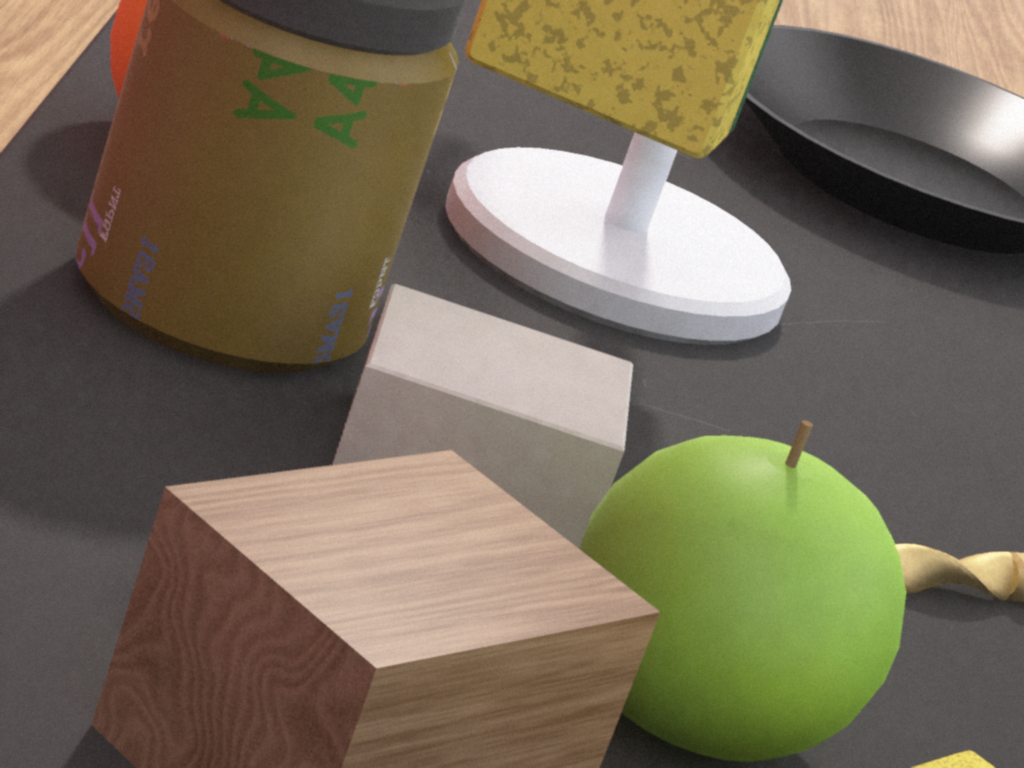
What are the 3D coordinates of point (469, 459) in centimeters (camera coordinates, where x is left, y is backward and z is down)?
(1.0, -71.1, 1.8)

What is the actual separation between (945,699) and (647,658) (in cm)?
12.0

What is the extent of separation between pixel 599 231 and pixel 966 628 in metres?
0.19

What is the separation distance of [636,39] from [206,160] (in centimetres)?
13.6

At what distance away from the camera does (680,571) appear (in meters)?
0.62

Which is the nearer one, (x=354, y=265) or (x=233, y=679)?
(x=233, y=679)

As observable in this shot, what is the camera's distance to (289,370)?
763 mm

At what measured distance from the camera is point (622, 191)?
0.90m

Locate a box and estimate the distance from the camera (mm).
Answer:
(493, 405), 706 mm

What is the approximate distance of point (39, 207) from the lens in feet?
2.65

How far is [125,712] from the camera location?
0.58 meters

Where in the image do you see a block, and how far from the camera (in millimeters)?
(368, 627), 544 millimeters

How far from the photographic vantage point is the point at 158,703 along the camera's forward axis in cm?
57.4

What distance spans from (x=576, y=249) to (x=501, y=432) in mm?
171

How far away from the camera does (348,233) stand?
2.442 ft

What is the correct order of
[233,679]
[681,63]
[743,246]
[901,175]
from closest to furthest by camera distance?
[233,679]
[681,63]
[743,246]
[901,175]

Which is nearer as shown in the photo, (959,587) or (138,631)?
(138,631)

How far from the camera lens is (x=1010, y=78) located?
4.68 m

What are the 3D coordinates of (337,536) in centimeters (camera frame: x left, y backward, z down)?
(3.3, -57.2, 2.9)
